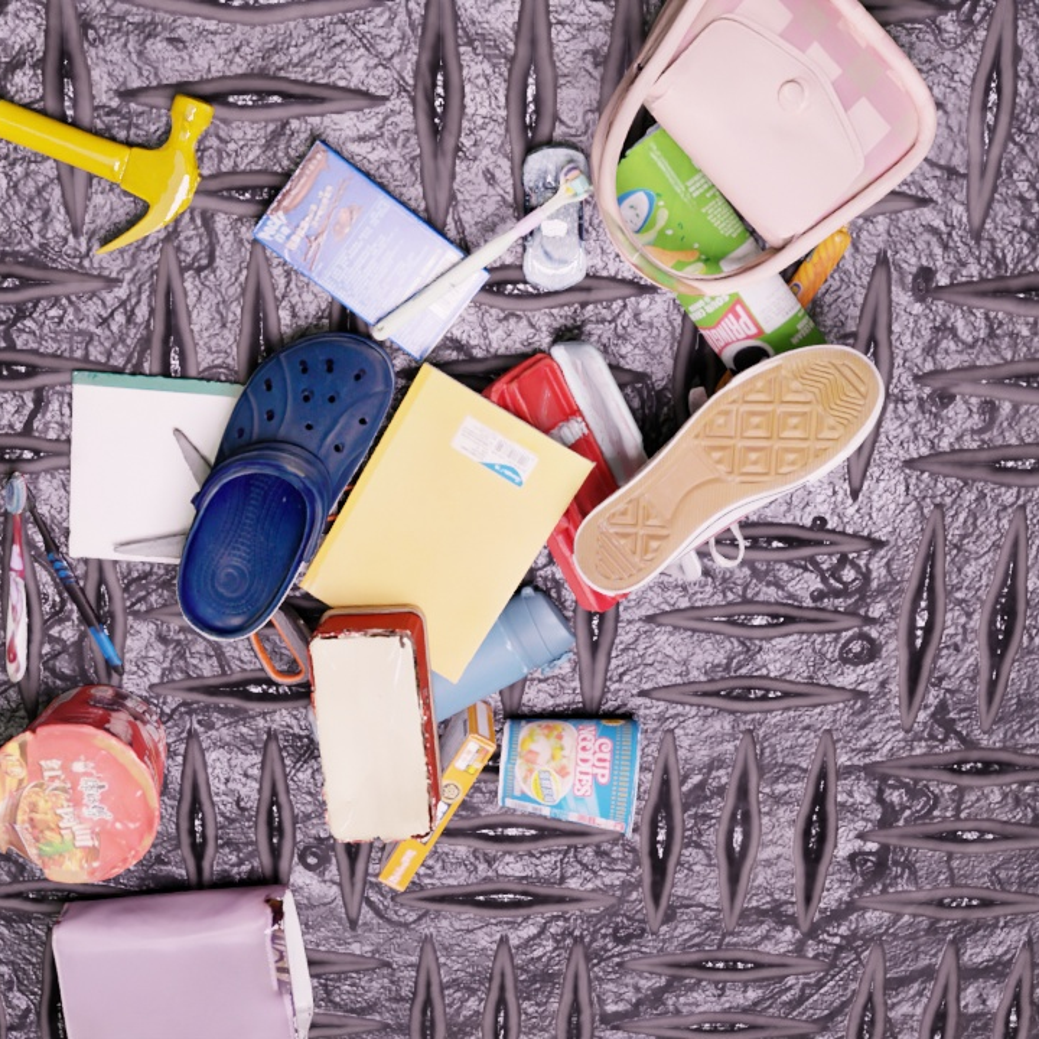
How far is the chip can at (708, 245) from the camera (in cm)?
94.6
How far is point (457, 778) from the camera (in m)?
1.073
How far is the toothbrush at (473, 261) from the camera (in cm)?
95.1
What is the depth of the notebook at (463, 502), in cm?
98.9
